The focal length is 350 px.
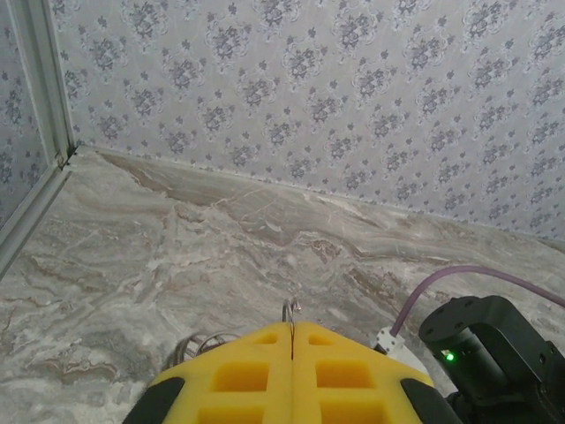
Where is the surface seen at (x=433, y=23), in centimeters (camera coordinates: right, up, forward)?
(21.1, 27.2, 49.4)

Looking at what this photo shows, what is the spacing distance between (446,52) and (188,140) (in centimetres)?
44.8

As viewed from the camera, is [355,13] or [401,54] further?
[401,54]

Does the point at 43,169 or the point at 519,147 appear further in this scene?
the point at 519,147

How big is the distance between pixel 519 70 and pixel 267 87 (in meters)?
0.40

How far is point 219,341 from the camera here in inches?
17.06

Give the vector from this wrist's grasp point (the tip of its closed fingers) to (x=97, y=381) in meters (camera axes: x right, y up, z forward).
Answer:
(-0.204, -0.146, 0.275)

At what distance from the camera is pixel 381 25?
1.623 ft

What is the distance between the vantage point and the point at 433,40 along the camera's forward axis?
51.1 cm

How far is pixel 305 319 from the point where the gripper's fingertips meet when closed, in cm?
41.2

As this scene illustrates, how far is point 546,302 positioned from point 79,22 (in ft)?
3.01

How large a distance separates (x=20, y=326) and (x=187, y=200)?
28.0 cm

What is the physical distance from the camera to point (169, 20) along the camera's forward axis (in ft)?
1.59

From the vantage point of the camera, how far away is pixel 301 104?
580mm

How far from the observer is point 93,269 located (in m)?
0.45

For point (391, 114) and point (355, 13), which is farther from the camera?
point (391, 114)

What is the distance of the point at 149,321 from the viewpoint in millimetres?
426

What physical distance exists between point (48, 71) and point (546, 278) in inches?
38.42

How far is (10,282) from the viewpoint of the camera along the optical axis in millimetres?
412

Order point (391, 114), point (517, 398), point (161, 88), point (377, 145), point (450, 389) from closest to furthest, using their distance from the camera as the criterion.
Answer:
point (517, 398)
point (450, 389)
point (161, 88)
point (391, 114)
point (377, 145)

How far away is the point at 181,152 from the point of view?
2.110 feet

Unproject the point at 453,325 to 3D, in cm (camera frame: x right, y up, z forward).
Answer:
(12.7, -8.6, 26.1)

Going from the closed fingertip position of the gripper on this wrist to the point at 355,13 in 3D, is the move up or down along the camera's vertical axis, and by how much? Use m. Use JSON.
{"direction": "up", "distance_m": 0.315}

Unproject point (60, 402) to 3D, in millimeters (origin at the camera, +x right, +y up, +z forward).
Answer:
(-229, -192, 346)

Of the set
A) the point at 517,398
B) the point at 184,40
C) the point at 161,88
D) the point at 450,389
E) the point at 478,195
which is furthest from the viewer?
the point at 478,195

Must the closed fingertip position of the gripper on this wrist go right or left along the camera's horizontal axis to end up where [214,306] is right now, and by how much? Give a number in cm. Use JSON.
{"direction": "left", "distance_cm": 9.9}

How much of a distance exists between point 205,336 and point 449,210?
594 mm
